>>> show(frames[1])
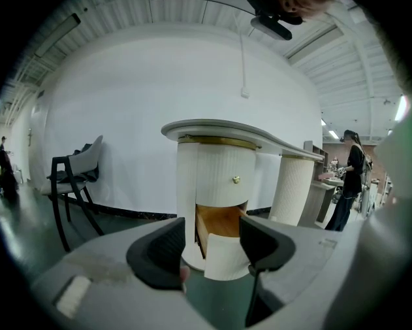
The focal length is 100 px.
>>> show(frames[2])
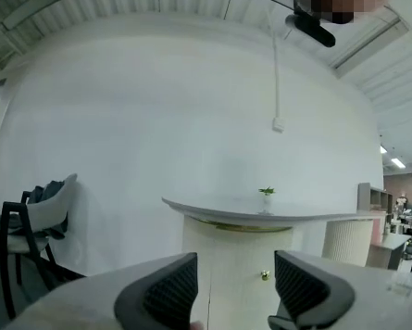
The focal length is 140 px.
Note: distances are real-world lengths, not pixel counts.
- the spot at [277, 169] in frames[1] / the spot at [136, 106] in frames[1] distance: 155.5 cm.
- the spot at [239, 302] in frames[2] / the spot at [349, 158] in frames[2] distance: 158.2 cm.
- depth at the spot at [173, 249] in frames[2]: 74.1 cm.
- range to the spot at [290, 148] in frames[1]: 38.0 cm.
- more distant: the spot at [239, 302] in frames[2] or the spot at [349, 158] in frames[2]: The spot at [349, 158] in frames[2].
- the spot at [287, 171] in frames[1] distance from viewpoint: 61.9 cm.
